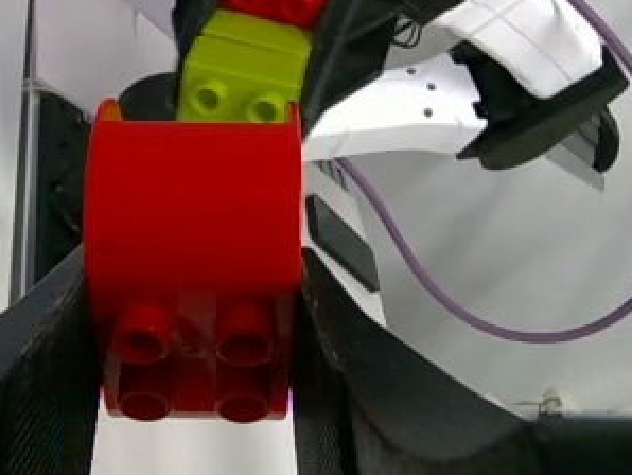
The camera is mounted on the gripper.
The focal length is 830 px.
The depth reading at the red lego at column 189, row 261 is 11cm.
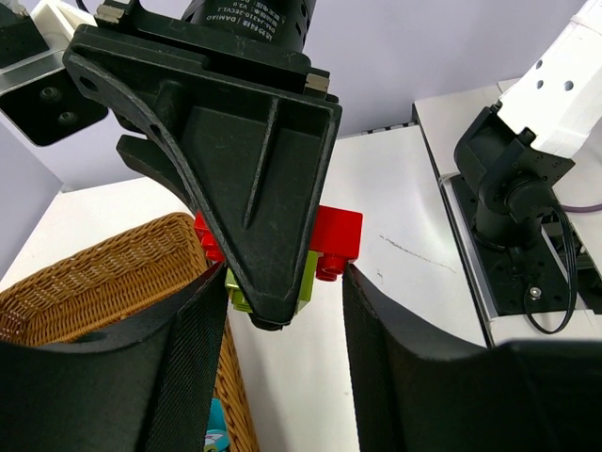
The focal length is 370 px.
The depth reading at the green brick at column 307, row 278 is 14cm.
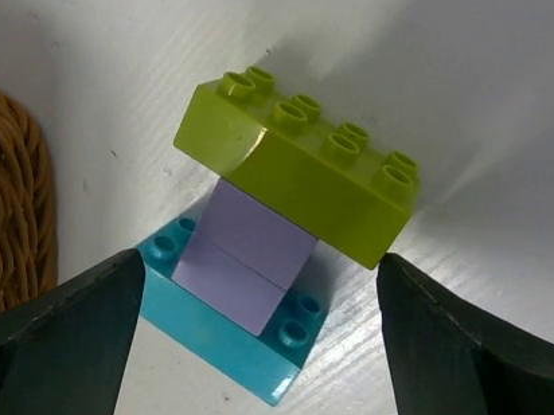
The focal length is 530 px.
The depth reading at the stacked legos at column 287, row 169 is 13cm.
